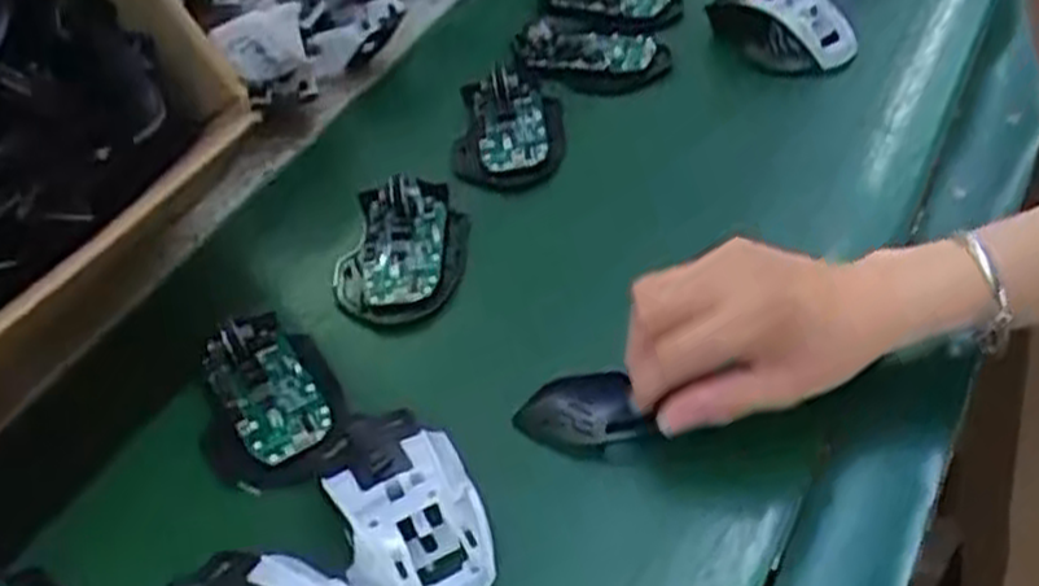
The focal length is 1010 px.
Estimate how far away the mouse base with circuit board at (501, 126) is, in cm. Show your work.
Opposite edges: (508, 61), (508, 191)
Actual size ~ 8.9 cm
Apparent size = 191 - 61 = 130 px
Depth = focal length * actual size / apparent size = 1010 * 8.9 / 130 = 69.1 cm
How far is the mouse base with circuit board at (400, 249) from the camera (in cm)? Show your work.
Opposite edges: (400, 173), (400, 325)
Actual size ~ 9.3 cm
Apparent size = 325 - 173 = 152 px
Depth = focal length * actual size / apparent size = 1010 * 9.3 / 152 = 61.8 cm
